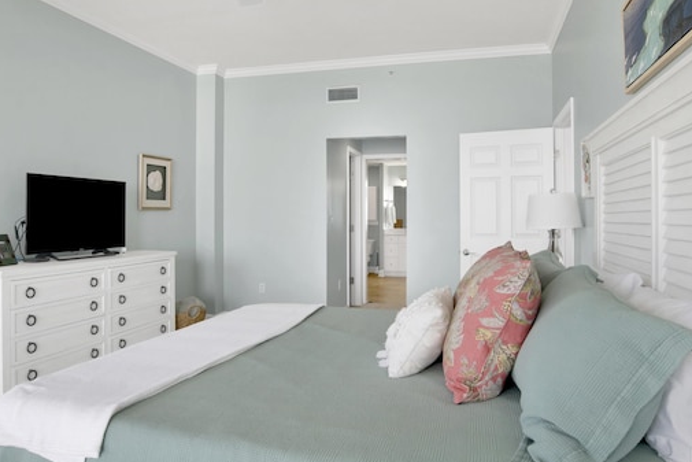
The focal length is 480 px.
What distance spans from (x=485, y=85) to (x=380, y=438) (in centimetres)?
410

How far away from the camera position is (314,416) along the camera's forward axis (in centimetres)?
130

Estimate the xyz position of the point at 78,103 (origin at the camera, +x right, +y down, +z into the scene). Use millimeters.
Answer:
(-2082, -994, 3663)

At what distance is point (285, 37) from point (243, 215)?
1.96 metres

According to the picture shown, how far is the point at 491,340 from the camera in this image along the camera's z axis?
1367 mm

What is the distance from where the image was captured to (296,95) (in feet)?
16.6

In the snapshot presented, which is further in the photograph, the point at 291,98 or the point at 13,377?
the point at 291,98

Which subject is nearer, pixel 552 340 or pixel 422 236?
pixel 552 340

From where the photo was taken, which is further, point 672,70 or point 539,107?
point 539,107

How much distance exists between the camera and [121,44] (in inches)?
160

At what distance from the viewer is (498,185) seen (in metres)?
4.29

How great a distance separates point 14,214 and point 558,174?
164 inches

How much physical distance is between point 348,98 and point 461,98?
3.75 ft

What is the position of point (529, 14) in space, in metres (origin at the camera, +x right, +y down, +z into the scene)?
(1.45, -1.71, 3.71)

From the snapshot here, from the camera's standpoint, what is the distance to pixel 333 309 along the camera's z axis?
2.76m

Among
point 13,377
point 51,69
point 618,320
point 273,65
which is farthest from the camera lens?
point 273,65

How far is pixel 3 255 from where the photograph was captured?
2842 mm

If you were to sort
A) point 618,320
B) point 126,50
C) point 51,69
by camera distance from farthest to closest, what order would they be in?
point 126,50
point 51,69
point 618,320

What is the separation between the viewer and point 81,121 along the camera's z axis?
3691 millimetres

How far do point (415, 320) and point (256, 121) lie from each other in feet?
13.1

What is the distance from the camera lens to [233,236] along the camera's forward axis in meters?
5.27

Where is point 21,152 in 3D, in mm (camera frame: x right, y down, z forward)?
(-2219, -535, 3222)

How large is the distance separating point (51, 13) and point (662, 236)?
13.2ft
